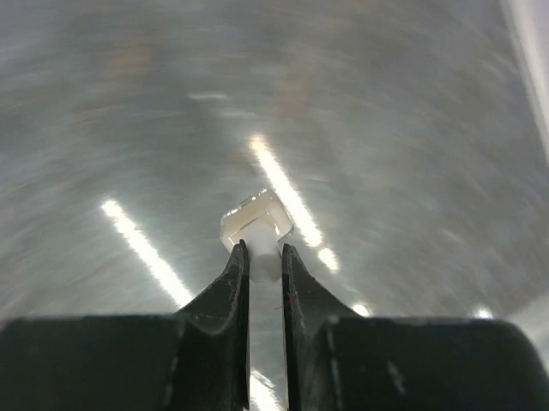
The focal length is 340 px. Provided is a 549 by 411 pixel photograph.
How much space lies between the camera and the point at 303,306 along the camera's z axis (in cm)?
8.8

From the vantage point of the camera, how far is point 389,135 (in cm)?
26.6

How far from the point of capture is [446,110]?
26.9 centimetres

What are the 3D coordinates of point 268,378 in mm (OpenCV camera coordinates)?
(-5, 158, 306)

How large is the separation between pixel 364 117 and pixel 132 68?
0.17 metres

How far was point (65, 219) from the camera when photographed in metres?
0.24

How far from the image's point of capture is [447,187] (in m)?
0.29

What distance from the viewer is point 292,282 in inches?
4.24

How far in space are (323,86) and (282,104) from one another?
34 mm

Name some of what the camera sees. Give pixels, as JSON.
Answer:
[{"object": "small clear bottle", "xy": [258, 223]}]

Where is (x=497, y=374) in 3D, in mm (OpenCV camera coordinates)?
(21, 16, 32)

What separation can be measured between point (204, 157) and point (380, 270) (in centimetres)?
17.9

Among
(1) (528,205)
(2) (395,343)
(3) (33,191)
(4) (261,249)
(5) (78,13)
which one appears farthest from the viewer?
(1) (528,205)

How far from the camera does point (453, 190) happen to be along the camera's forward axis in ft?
0.94

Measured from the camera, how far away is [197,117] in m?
0.24

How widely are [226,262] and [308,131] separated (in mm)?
122

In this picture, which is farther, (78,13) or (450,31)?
(450,31)

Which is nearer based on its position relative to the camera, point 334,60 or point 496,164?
point 334,60
